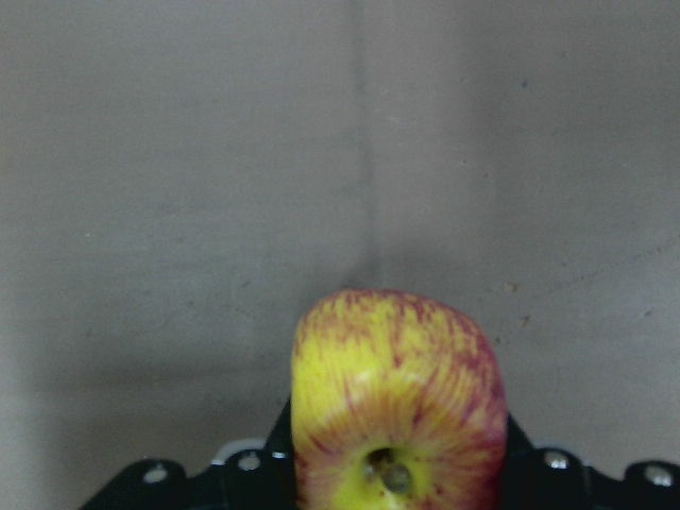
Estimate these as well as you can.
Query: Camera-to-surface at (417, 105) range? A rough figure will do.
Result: 16 centimetres.
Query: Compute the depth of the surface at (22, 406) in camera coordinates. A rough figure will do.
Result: Around 16 centimetres.
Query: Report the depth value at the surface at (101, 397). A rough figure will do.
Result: That's 16 centimetres.
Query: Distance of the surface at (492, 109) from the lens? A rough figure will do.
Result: The depth is 16 centimetres.
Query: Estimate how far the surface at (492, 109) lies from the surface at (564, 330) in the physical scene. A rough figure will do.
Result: About 8 centimetres, straight-line.
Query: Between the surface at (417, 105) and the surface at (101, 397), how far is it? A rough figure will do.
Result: 14 centimetres or so.
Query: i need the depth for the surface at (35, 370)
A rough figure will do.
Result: Approximately 16 centimetres.
